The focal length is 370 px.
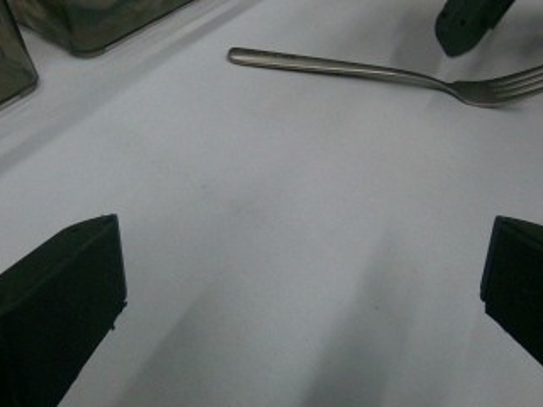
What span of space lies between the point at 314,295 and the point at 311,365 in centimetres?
2.4

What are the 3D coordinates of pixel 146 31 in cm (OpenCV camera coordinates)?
(-7.3, -10.1, 21.5)

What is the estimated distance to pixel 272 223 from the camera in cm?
14.8

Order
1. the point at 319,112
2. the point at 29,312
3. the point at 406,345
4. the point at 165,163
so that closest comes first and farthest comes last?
1. the point at 29,312
2. the point at 406,345
3. the point at 165,163
4. the point at 319,112

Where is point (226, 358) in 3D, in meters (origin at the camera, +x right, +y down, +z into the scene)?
(-0.014, 0.049, 0.116)

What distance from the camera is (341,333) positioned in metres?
0.12

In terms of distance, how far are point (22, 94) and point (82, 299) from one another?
0.477 ft

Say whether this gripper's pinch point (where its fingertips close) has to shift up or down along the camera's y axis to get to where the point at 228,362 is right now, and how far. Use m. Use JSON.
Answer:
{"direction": "down", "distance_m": 0.042}

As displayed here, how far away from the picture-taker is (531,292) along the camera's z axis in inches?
2.83

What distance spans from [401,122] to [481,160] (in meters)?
0.04

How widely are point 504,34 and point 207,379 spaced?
0.31 metres

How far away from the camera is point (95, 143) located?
16.0 centimetres

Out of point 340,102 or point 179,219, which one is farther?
point 340,102

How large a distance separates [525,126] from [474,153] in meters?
0.05

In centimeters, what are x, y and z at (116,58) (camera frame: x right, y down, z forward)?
(-8.3, -7.8, 19.6)

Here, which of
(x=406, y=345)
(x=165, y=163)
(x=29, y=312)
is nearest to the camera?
(x=29, y=312)

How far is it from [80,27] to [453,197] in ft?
0.65

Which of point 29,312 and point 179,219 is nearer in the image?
point 29,312

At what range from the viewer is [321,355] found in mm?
120

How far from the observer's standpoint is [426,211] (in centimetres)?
16.3

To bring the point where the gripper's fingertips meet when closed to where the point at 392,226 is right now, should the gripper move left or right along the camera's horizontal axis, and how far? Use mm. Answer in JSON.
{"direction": "right", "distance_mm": 42}

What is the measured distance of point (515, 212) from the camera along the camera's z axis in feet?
0.55

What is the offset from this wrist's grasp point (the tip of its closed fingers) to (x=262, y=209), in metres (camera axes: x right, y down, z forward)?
(-0.013, -0.005, 0.038)

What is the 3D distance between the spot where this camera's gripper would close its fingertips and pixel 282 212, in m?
0.04

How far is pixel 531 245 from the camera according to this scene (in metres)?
0.07

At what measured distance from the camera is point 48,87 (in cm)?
17.6

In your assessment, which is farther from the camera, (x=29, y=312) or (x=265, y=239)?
(x=265, y=239)
